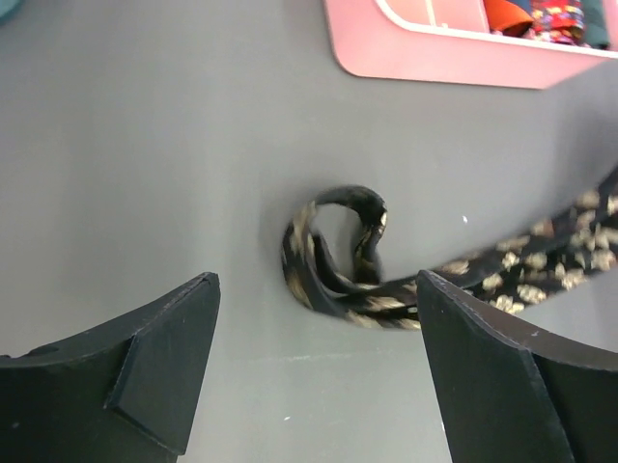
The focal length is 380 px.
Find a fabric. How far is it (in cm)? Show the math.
Location: (509, 16)
Endpoints: (487, 18), (532, 18)
Apparent size = 532 - 487 = 45 px
Real size ≈ 3.7 cm
Distance from the camera = focal length · real size / apparent size = 380 · 3.7 / 45 = 31.2 cm
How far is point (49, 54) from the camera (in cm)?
24.5
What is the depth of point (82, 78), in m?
0.251
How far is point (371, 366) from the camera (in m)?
0.300
